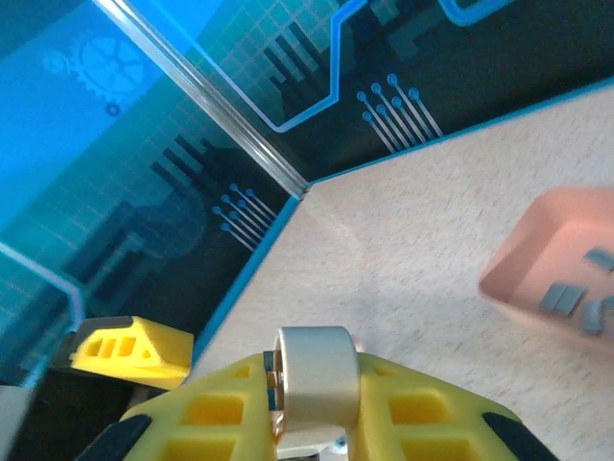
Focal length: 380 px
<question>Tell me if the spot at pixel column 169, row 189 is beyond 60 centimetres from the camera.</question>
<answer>yes</answer>
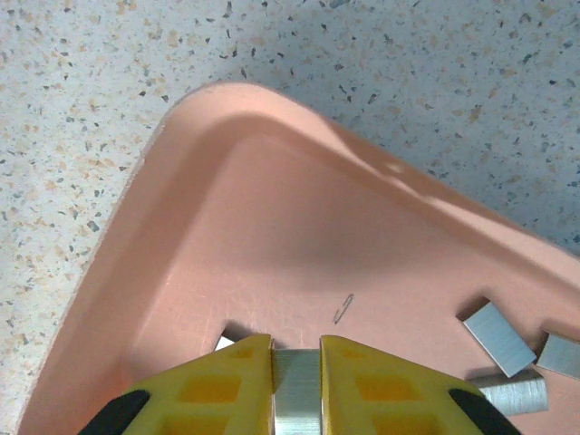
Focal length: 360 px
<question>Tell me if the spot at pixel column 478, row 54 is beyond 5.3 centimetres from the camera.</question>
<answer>yes</answer>
